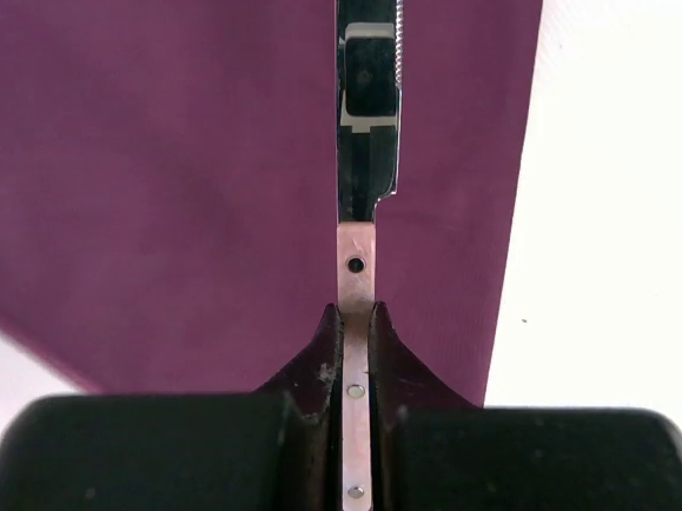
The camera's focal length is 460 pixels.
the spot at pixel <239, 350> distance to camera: 25 cm.
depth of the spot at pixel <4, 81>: 20 cm.
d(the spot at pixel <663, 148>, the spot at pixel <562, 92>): 7 cm.
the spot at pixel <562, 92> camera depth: 22 cm.
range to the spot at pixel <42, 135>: 21 cm.
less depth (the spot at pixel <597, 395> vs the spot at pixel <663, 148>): The spot at pixel <663, 148>.
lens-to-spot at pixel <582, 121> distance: 23 cm.
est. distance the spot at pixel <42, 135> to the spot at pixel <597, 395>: 33 cm.
